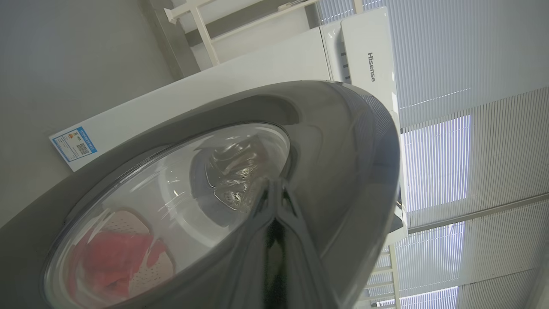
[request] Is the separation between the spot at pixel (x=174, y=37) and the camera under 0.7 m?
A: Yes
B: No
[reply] B
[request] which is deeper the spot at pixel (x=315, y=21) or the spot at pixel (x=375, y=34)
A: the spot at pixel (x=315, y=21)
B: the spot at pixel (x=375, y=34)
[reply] A
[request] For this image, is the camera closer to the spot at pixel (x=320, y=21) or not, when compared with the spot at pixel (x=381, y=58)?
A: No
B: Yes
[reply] A
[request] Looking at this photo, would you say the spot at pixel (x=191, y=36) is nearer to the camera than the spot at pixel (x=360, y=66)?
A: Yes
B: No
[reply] B
